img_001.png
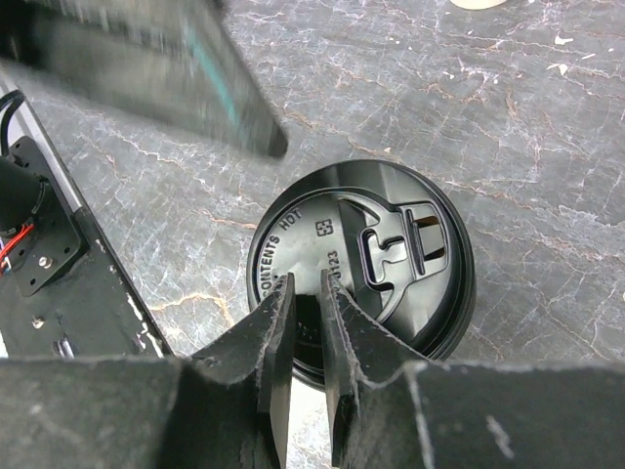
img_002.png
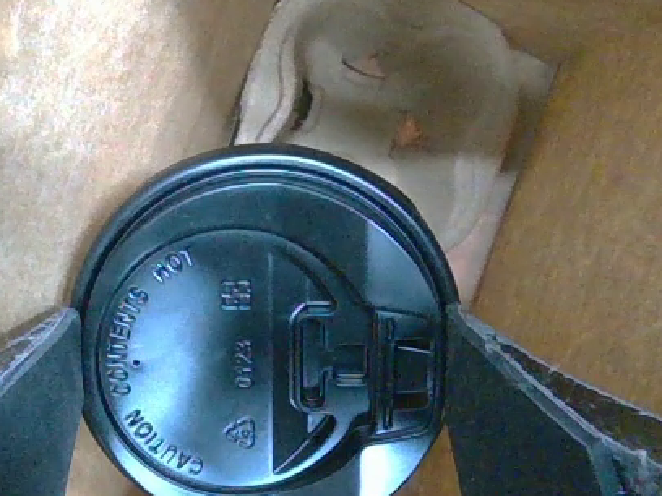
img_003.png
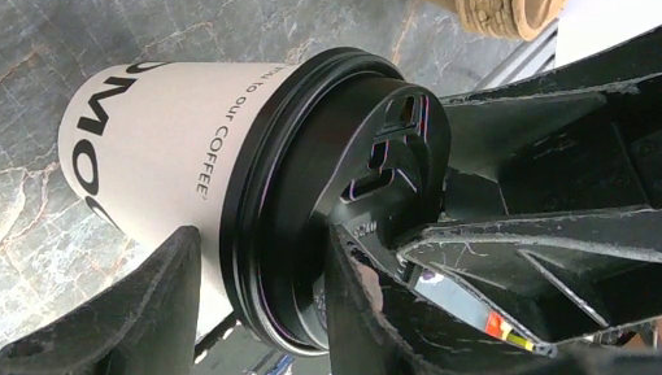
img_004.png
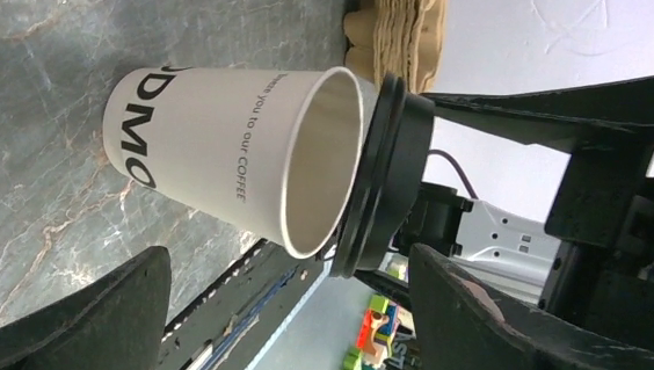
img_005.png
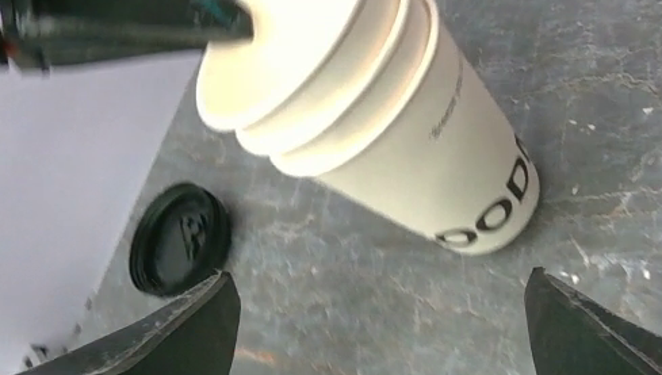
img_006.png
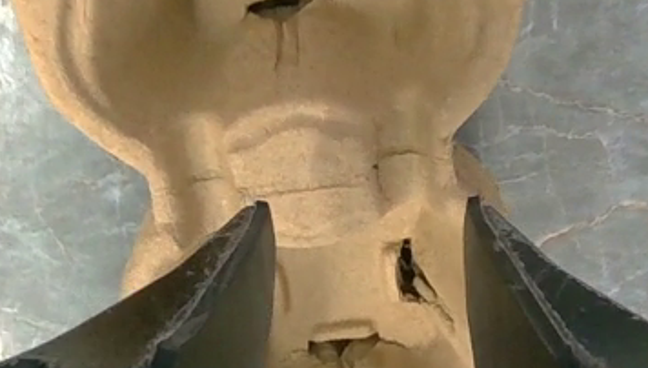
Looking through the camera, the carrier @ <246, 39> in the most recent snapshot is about twenty centimetres away.
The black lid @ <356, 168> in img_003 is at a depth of fourteen centimetres.
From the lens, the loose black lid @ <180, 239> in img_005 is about forty-eight centimetres away.
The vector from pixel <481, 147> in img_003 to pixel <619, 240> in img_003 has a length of six centimetres.
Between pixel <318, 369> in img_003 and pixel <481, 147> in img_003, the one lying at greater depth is pixel <318, 369> in img_003.
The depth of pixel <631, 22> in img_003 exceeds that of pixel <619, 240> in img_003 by forty-eight centimetres.
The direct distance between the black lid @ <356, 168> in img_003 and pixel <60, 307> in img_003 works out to fifteen centimetres.
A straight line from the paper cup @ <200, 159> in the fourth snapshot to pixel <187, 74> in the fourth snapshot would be five centimetres long.
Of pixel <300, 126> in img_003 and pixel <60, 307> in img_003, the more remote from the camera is pixel <60, 307> in img_003.
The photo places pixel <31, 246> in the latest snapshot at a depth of twenty-eight centimetres.
